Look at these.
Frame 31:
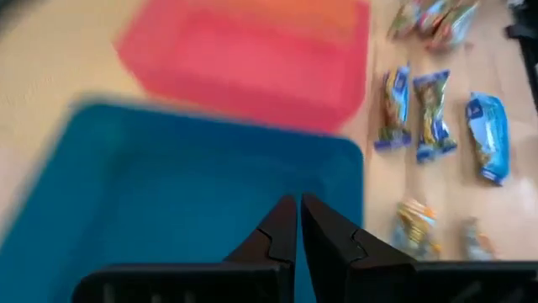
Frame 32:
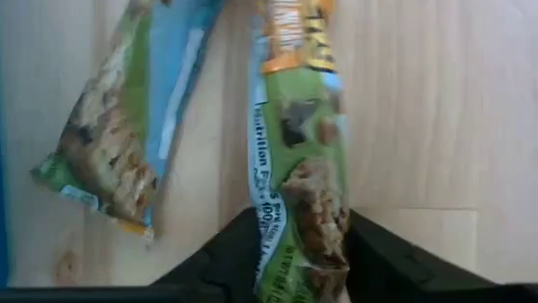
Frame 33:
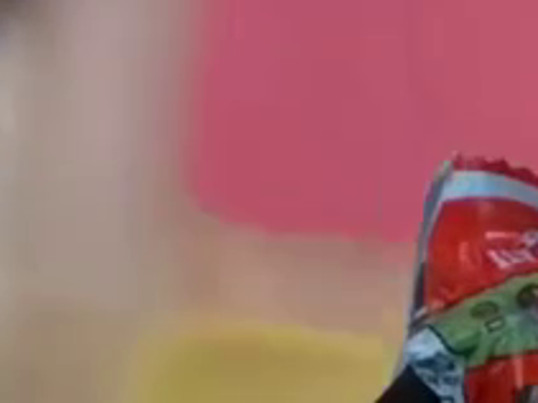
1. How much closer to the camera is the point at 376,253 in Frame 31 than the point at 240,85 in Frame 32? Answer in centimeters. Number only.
4.5
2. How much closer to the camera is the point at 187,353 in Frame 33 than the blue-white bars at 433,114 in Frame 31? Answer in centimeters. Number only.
7.6
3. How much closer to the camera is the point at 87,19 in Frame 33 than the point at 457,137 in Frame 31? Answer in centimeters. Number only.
9.3
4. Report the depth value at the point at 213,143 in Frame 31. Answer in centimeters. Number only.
27.9
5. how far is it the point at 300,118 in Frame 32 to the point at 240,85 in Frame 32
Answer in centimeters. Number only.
3.4
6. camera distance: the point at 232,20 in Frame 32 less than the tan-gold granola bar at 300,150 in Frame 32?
no
